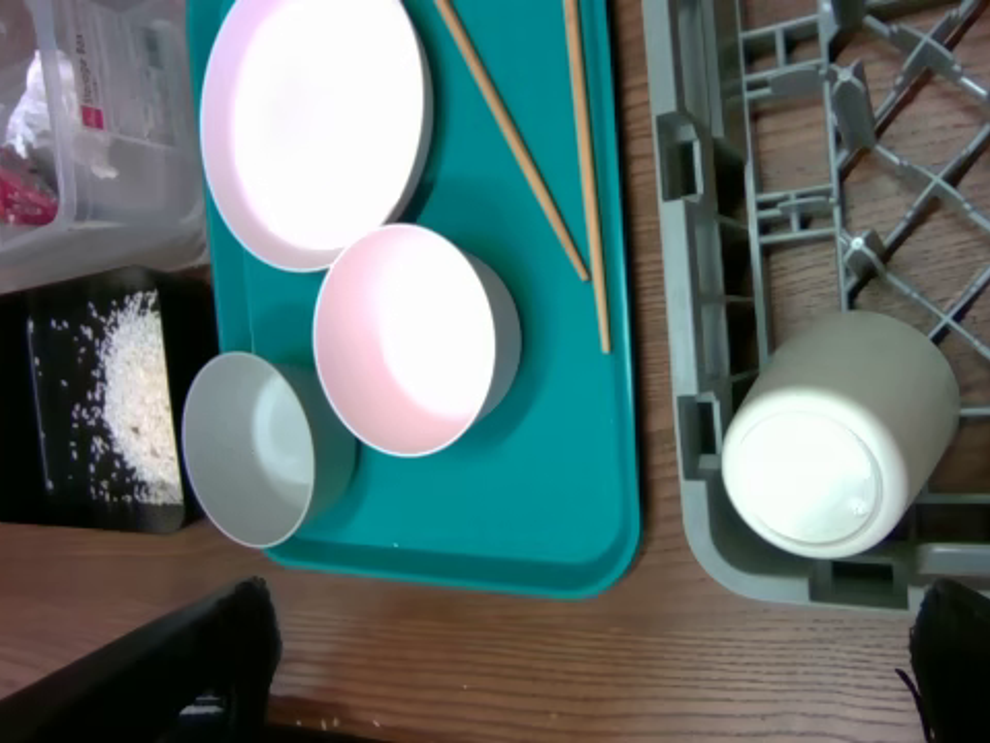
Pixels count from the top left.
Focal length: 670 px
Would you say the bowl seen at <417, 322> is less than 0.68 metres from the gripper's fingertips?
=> Yep.
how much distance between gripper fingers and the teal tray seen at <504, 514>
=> 0.297 metres.
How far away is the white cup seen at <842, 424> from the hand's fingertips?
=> 0.125 metres.
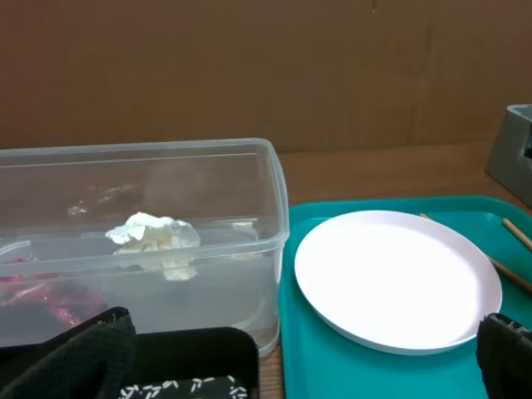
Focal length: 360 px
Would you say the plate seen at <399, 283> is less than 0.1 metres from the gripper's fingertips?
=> Nope.
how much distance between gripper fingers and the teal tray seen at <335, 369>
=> 0.195 metres.
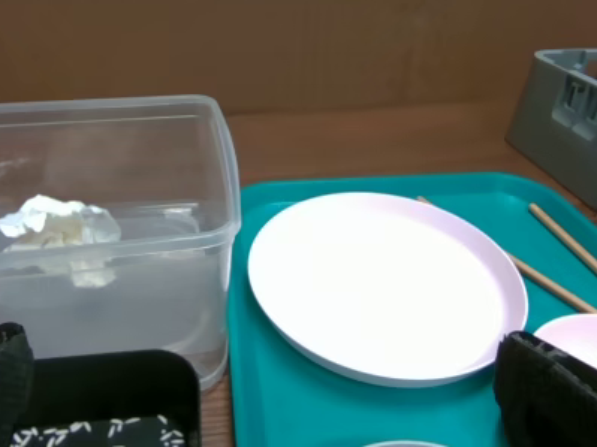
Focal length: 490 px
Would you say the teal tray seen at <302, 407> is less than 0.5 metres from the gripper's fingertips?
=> Yep.
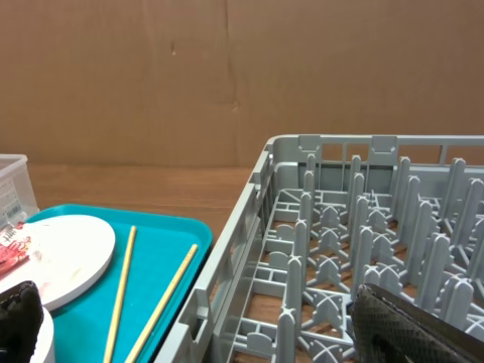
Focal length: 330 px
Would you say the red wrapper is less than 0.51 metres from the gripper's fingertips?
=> Yep.
